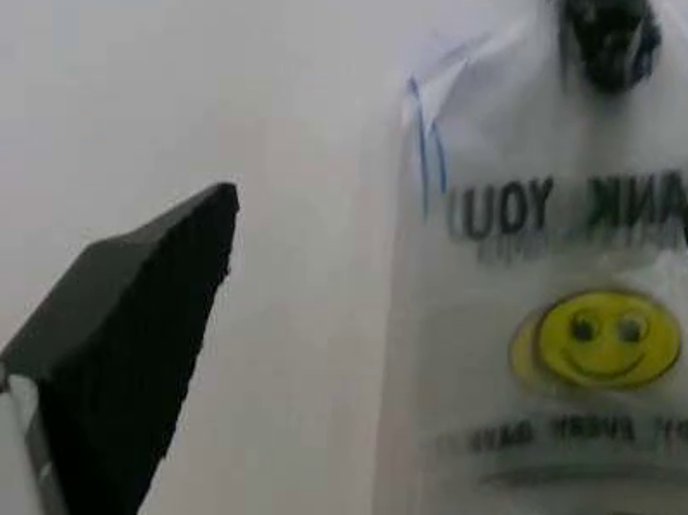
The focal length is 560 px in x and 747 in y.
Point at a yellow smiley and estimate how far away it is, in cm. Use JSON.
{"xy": [600, 338], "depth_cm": 44.3}
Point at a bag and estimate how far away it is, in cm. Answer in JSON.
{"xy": [576, 424], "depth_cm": 44.9}
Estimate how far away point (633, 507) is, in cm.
44.8
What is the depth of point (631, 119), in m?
0.427
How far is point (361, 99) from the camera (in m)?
0.420
